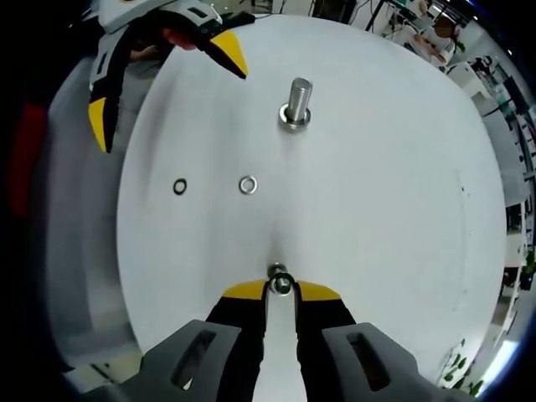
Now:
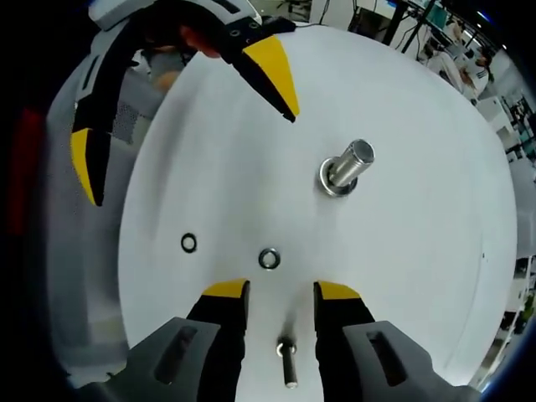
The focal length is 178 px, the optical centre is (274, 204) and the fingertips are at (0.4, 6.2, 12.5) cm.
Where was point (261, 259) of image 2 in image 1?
[240, 186]
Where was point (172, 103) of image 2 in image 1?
[157, 89]
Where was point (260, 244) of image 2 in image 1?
[238, 174]
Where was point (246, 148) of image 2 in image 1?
[219, 107]
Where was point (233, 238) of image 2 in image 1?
[215, 174]
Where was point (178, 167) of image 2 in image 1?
[165, 134]
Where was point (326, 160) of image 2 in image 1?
[283, 106]
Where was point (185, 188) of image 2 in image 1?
[174, 146]
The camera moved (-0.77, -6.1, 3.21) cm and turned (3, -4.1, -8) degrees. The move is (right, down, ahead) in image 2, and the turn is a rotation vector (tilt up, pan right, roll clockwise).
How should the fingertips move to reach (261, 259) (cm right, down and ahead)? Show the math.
Same point in image 1: (240, 186)
Lens distortion: small
With the camera's turn undone = (240, 186) rotated by (-3, 4.1, 8) degrees = (255, 192)
Parallax in y = 192 - 259 = -67 px
Pixels from centre = 192 - 204 = -12 px
Depth = (focal length * move down - pixels from centre * move ahead) / parallax = (178 * (-6.1) - (-12) * 3.21) / (-67) = (-1085.8 - (-38.52)) / (-67) = -1047.28 / (-67) = 15.6 cm
Right of the camera ~ -1.2 cm
Down from the camera ~ 5.0 cm
Offset = (right, down, depth) - fingertips = (-1.2, 5.0, 15.6) - (0.4, 6.2, 12.5) = (-1.6, -1.2, 3.1) cm
Between the fingers? no
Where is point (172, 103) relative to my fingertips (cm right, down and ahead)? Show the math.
Same point in image 1: (157, 89)
Lens distortion: too large to triangulate
Depth by eye ~ 19.1 cm
Right of the camera ~ -14.5 cm
Down from the camera ~ -14.4 cm
Offset = (right, down, depth) - fingertips = (-14.5, -14.4, 19.1) - (0.4, 6.2, 12.5) = (-14.9, -20.6, 6.6) cm
Between the fingers? no
